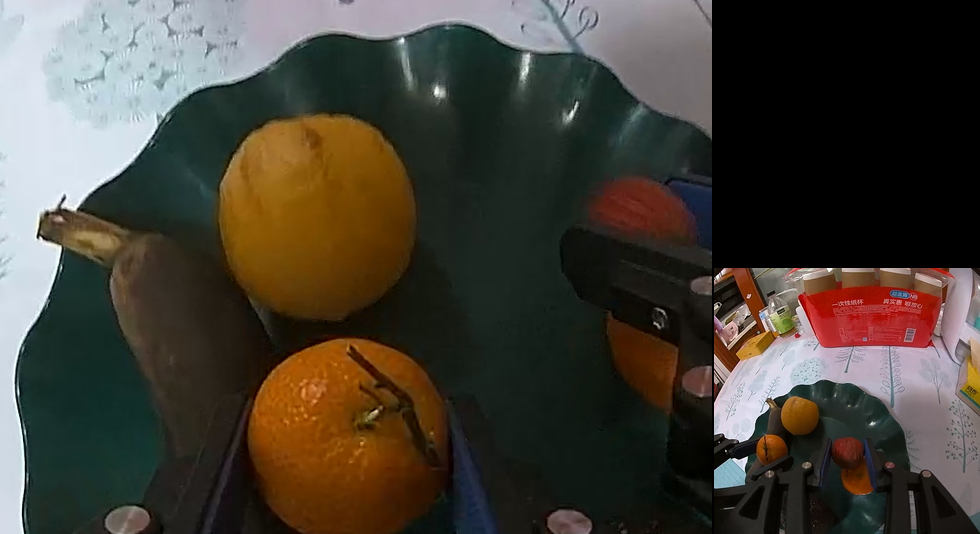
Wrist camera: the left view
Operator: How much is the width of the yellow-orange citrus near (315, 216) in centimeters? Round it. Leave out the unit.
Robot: 5
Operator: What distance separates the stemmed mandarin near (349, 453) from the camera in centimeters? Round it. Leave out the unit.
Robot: 9
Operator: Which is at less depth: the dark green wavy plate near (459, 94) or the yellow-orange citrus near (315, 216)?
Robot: yellow-orange citrus
